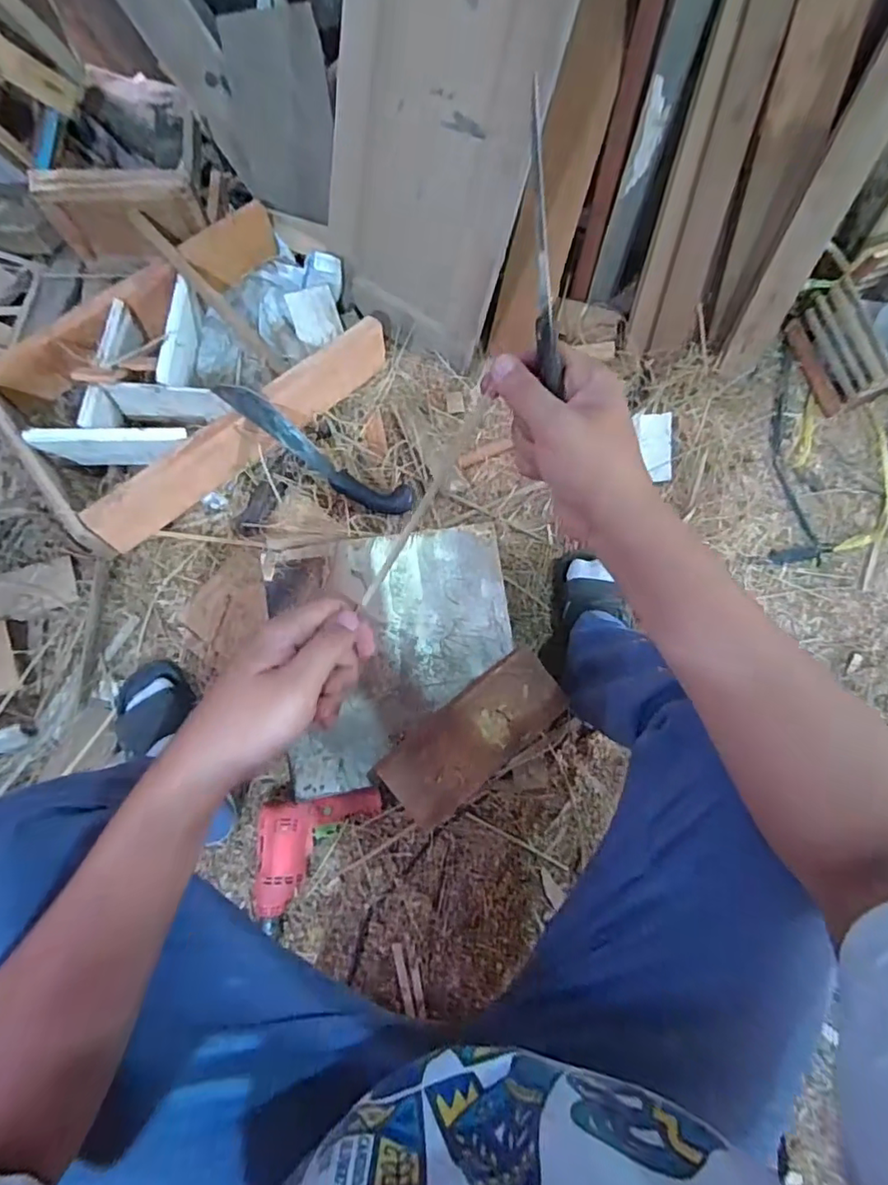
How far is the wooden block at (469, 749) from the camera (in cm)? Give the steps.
Opposite edges: (397, 803), (546, 671)
Real size ≈ 25.5 cm
Size in the image = sqrt((546 - 397)^2 + (803 - 671)^2) = 199 px
Focal length ≈ 570 px
Depth = focal length * real size / size in the image = 570 * 25.5 / 199 = 73.0 cm
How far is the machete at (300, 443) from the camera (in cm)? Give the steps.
Opposite edges: (212, 389), (410, 511)
Real size ≈ 39.1 cm
Size in the image = sqrt((410 - 212)^2 + (511 - 389)^2) = 233 px
Depth = focal length * real size / size in the image = 570 * 39.1 / 233 = 95.7 cm
